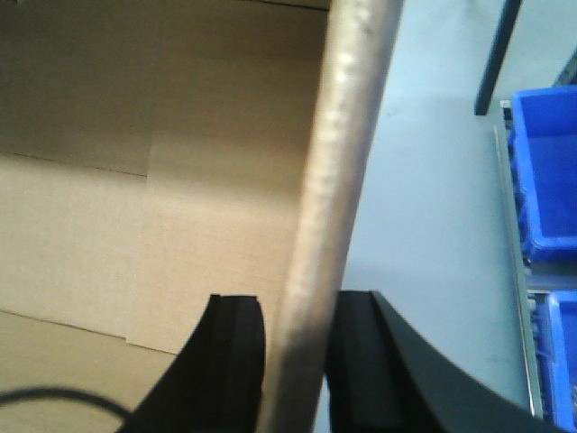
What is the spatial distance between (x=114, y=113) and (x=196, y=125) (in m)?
0.065

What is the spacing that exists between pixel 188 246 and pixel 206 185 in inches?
1.84

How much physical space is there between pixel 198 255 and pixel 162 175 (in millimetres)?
66

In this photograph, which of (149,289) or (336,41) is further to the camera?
(149,289)

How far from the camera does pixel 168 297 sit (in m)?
0.331

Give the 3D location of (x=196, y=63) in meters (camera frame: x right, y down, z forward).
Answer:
(-0.064, -0.097, 0.314)

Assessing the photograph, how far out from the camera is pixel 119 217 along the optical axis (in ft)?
1.118

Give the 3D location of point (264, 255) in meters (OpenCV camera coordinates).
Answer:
(-0.016, 0.038, 0.311)

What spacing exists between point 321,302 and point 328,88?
0.131 feet

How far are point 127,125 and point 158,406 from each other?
0.289m

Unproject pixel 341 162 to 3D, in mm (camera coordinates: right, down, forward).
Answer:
(9, -7, 79)

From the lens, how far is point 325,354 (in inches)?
3.52

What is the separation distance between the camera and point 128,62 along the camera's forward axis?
32.1 centimetres

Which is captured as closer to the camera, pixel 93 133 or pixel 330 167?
pixel 330 167

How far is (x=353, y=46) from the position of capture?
0.246ft

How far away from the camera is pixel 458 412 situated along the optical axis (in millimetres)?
65

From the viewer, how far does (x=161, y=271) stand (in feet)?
1.094

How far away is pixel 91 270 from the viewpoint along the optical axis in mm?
345

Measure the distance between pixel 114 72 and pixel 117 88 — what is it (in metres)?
0.011

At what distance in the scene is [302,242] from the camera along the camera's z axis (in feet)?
0.270

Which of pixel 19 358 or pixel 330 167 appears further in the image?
pixel 19 358
